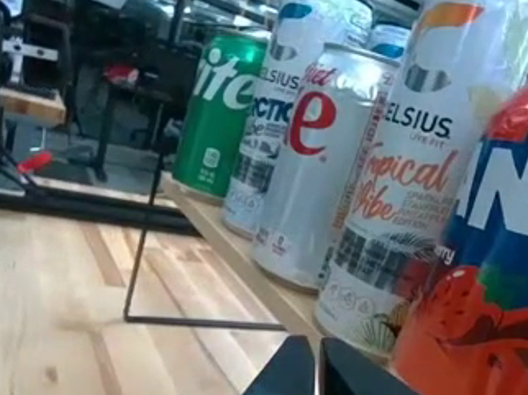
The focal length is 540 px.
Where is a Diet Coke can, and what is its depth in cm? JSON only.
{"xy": [350, 76], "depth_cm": 24.4}
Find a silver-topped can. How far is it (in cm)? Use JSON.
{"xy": [323, 17], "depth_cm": 30.0}
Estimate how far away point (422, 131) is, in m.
0.199
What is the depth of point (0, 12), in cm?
46.8
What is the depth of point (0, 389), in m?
0.359
